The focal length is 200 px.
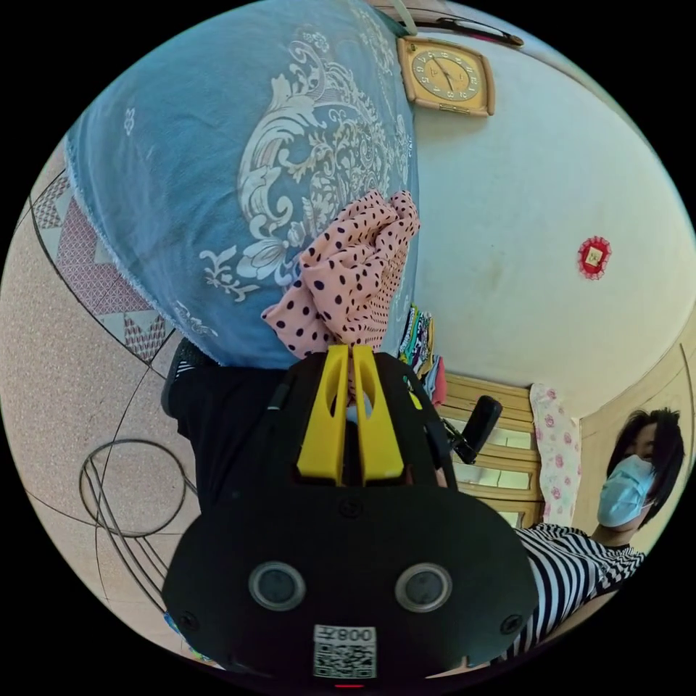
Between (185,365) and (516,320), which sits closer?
(185,365)

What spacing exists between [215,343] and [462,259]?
1.226 m

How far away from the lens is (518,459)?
1.320 m

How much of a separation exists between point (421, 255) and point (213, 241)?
47.14 inches

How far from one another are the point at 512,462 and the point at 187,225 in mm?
2253

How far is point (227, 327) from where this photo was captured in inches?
7.93

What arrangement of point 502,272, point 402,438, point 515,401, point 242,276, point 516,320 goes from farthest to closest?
point 515,401 → point 516,320 → point 502,272 → point 242,276 → point 402,438

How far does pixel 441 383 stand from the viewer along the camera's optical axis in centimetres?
144.3

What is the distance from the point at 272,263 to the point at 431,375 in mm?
1474

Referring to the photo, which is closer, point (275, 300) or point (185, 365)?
point (275, 300)

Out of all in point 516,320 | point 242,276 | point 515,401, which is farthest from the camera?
point 515,401

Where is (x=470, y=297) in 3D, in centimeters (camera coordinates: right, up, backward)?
(78.9, 37.4, -117.8)

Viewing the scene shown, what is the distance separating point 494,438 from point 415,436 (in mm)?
2058

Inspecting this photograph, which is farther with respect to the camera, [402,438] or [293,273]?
[293,273]

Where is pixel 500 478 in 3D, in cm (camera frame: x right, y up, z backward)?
(131.8, -109.3, -129.7)

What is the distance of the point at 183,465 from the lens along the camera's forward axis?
0.510m

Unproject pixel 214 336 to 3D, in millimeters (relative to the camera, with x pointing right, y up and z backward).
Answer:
(-183, 24, -236)

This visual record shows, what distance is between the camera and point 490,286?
3.424 feet

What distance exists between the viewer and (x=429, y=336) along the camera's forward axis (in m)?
1.099

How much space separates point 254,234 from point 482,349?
184.7 cm

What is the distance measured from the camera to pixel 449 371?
77.08 inches

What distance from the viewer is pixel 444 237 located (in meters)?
0.921

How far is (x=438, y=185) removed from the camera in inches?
27.64
